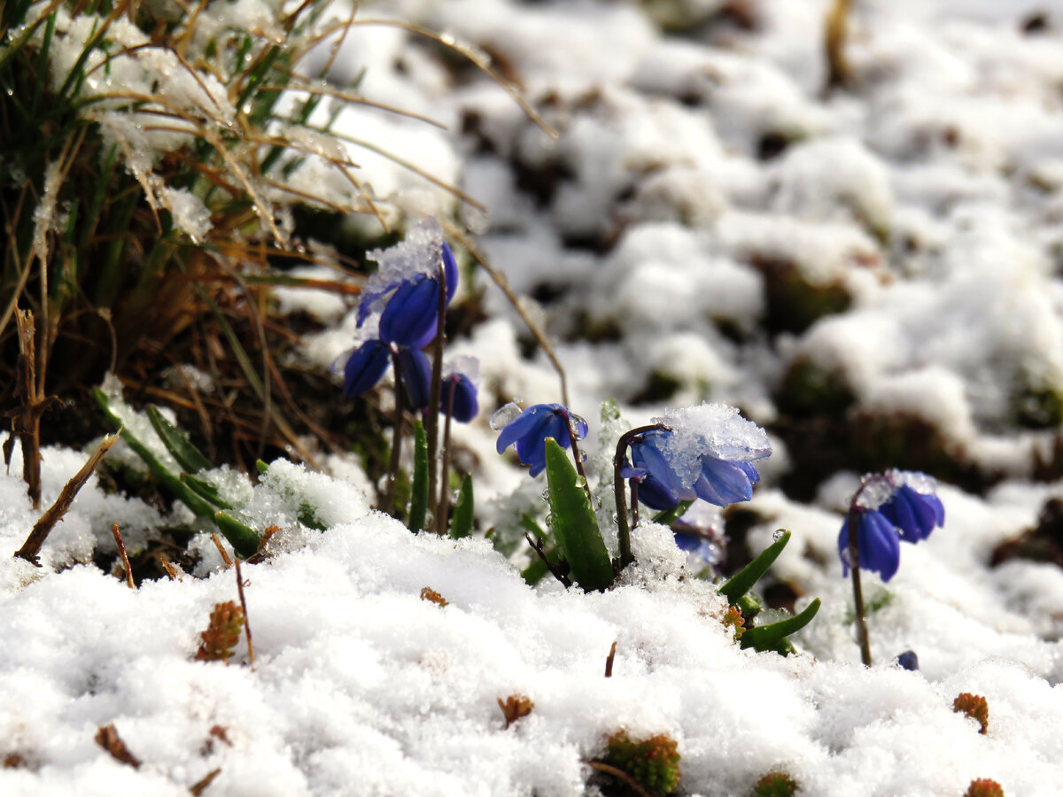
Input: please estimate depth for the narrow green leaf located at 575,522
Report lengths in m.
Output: 0.237 m
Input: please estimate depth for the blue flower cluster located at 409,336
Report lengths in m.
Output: 0.255 m
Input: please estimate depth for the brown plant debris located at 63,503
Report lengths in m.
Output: 0.228 m
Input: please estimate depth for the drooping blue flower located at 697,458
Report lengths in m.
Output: 0.231 m
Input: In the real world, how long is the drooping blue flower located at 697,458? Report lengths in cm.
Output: 2.5 cm
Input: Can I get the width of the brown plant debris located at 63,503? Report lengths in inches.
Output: 0.1 in
